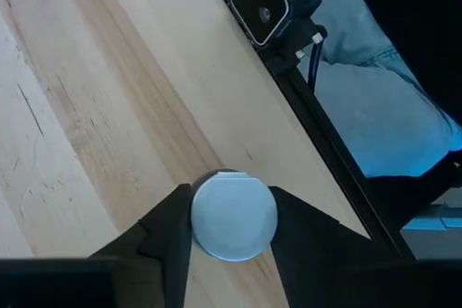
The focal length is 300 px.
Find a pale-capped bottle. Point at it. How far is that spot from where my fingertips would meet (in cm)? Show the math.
Where the fingertips would meet: at (230, 198), depth ≈ 11.0 cm
Pale-capped bottle: at (234, 214), depth ≈ 8.9 cm
Ahead = object depth - fingertip depth = 8.9 - 11.0 = -2.1 cm
Right of the fingertips ≈ -0.1 cm
Down from the fingertips ≈ 0.1 cm
Straight-line distance = √(ahead² + right² + down²) = √((-2.1)² + (-0.1)² + 0.1²) = 2.1 cm
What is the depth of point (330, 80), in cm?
37.1
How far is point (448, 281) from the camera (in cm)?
3.6
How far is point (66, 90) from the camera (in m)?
0.189
